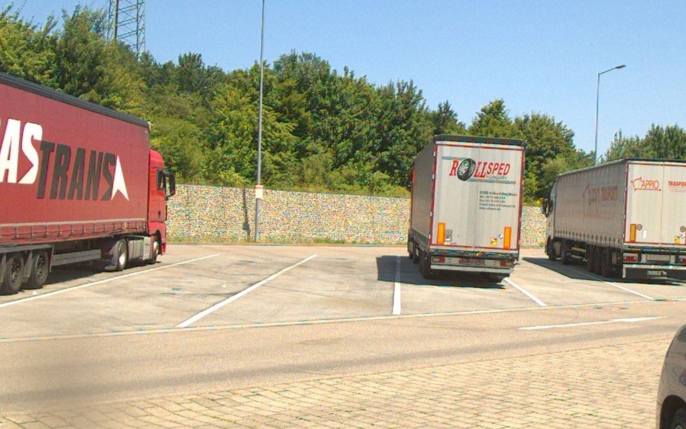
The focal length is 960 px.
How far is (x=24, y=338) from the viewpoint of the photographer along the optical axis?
1384cm

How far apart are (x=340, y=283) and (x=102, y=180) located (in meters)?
6.55

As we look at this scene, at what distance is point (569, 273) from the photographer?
114ft

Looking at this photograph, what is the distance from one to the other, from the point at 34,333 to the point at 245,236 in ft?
112

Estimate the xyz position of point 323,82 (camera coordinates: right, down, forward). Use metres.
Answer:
(-1.13, -7.60, 58.34)

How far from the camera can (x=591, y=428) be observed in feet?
23.4

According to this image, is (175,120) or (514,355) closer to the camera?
(514,355)

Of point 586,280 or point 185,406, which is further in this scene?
point 586,280

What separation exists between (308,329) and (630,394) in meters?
7.69

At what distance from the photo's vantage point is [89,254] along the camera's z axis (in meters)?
23.8

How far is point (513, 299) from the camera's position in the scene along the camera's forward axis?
23.4 metres

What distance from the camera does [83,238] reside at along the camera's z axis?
2312 cm

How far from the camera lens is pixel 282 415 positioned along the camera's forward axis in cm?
732

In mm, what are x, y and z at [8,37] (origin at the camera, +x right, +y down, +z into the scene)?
(-15474, -7795, 46004)

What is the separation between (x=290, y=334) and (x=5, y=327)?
14.3 ft

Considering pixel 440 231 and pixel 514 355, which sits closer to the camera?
pixel 514 355

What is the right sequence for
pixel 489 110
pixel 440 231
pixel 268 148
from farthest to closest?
1. pixel 489 110
2. pixel 268 148
3. pixel 440 231

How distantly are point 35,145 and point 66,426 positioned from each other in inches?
554

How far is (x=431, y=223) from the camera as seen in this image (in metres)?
26.1

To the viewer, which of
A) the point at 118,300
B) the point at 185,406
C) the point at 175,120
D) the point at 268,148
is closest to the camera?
the point at 185,406

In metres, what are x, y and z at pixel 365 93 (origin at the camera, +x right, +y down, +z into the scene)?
(1.40, -7.09, 59.24)

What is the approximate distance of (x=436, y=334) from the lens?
1483 cm

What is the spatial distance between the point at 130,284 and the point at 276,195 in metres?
27.6
